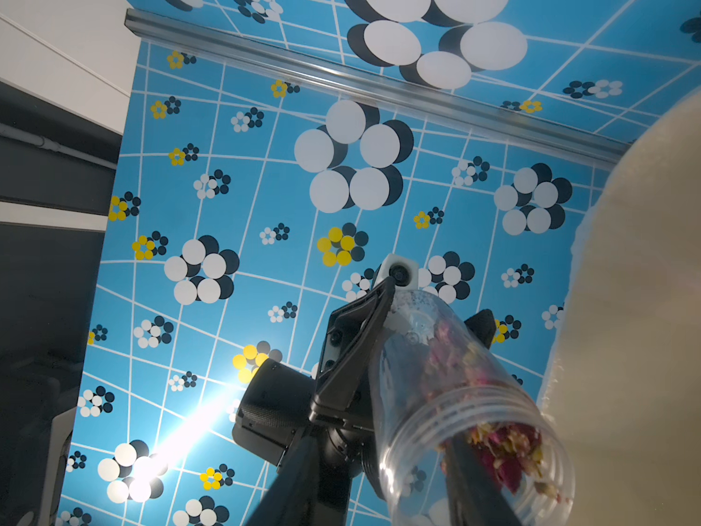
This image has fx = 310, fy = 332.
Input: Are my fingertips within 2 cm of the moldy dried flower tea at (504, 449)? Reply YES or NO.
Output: NO
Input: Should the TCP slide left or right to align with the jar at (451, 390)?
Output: Right
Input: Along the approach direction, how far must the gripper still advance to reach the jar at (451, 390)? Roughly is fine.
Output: 0.02 m
